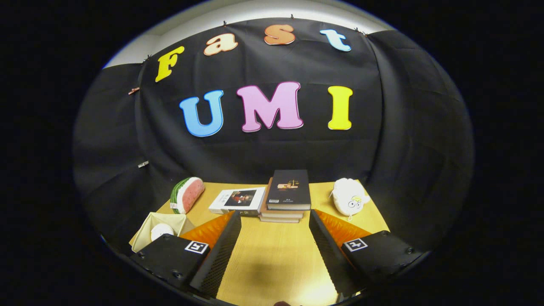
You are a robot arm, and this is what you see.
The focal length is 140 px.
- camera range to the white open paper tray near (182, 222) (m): 0.33
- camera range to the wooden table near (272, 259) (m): 0.35
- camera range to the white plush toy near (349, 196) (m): 0.49
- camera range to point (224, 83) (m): 0.70
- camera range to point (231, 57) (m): 0.63
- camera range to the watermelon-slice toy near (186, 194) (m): 0.60
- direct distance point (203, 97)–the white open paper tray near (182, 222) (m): 0.81
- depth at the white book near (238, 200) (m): 0.60
